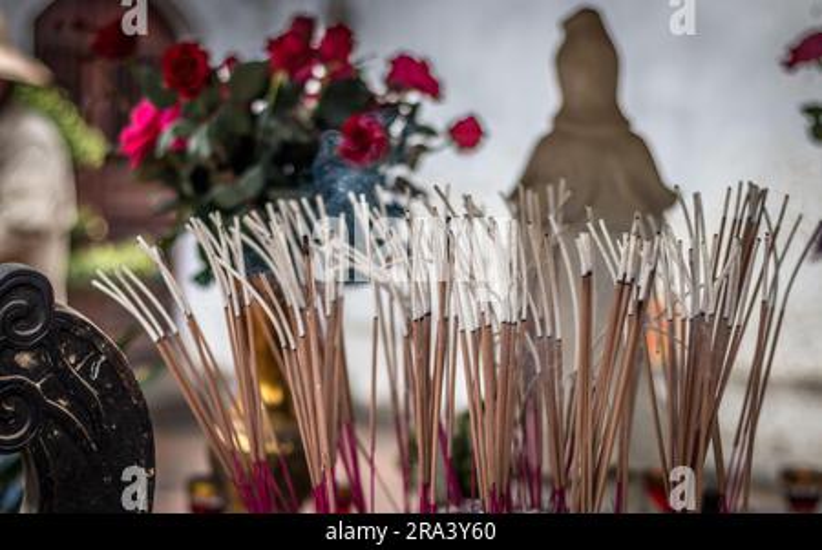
Edge to edge, the red rose at x=147, y=130 spans 0.07 meters.
